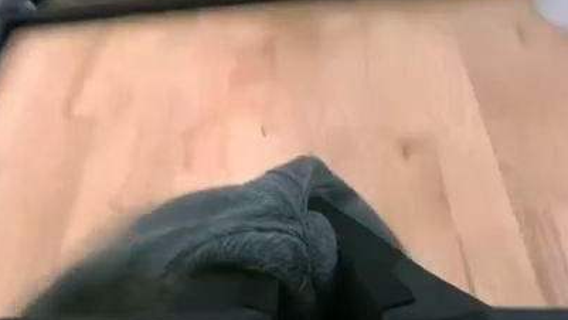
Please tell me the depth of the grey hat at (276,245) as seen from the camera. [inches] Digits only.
3.1

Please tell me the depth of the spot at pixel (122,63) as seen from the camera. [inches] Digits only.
20.3

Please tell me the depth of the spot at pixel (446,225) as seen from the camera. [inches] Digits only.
14.8

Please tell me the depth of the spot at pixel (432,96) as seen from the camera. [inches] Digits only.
17.6

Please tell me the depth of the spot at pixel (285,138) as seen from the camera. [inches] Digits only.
17.2

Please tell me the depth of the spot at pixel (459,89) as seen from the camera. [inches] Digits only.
17.7

